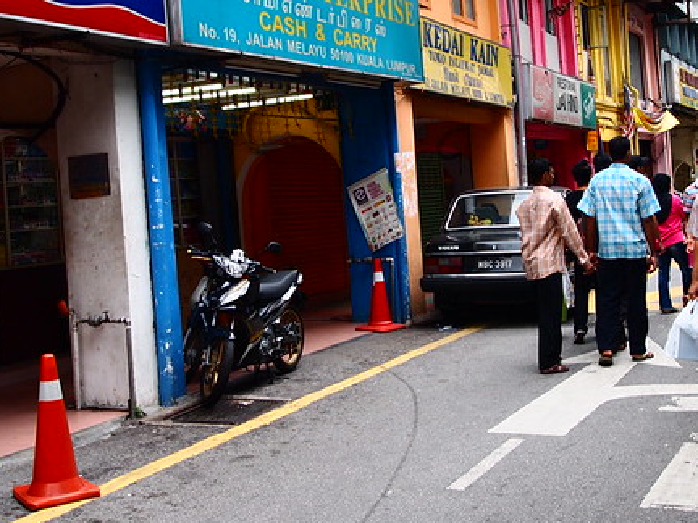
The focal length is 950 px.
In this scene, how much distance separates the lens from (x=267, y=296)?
8712 mm

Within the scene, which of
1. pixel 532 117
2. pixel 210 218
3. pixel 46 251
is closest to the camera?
pixel 46 251

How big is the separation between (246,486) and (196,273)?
7855 millimetres

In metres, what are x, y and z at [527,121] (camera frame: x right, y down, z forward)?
(3.42, -2.67, 17.89)

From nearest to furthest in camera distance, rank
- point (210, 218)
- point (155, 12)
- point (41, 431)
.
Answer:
point (41, 431), point (155, 12), point (210, 218)

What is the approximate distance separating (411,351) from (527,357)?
4.66 feet

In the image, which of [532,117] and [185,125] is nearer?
[185,125]

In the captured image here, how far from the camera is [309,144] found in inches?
604

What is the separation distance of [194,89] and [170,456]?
5.33m

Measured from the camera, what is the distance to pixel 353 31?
35.4 feet

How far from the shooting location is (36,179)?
11311 mm

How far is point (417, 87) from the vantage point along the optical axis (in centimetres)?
1275

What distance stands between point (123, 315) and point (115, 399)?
71 cm

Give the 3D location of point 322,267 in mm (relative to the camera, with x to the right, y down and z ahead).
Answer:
(-430, 79, 15706)

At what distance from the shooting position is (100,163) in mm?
8043

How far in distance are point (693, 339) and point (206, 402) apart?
4.07 m

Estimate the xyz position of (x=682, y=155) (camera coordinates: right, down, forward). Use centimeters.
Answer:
(1361, -430, 3797)

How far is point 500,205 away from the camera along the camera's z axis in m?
11.8

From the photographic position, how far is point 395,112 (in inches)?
481

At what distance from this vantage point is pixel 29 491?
5.83 m

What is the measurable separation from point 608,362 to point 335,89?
500cm

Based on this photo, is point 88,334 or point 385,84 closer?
point 88,334
